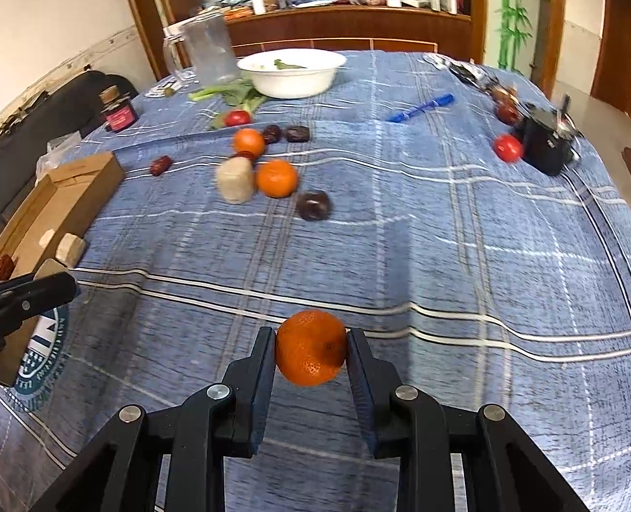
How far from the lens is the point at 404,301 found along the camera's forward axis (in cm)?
16.9

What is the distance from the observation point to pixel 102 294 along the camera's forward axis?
0.679 ft

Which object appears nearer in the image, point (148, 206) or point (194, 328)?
point (194, 328)

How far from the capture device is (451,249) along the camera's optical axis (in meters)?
0.195

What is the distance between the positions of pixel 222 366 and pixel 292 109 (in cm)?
32.2

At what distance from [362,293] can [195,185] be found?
201 millimetres

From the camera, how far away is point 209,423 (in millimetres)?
61

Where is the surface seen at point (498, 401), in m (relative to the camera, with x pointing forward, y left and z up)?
(0.128, -0.103, -0.081)

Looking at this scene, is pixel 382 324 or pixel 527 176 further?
pixel 527 176

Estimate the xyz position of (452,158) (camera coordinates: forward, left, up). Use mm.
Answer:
(254, -133, 95)

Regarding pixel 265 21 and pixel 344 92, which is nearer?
pixel 344 92

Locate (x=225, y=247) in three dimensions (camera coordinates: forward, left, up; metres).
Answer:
(0.222, 0.070, 0.007)

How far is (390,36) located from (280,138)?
733 mm

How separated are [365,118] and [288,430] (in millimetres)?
314

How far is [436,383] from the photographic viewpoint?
5.58 inches

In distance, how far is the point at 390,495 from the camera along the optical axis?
108 millimetres

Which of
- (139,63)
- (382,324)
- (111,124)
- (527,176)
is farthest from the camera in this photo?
(139,63)

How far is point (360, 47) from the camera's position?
2.517 feet

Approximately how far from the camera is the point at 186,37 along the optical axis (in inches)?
14.22

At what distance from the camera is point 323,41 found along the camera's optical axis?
0.785 meters

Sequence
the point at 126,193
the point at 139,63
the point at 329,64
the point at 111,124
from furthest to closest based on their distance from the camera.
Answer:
the point at 139,63 → the point at 111,124 → the point at 329,64 → the point at 126,193

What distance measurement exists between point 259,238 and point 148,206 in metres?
0.145

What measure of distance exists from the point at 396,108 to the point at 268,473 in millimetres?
386
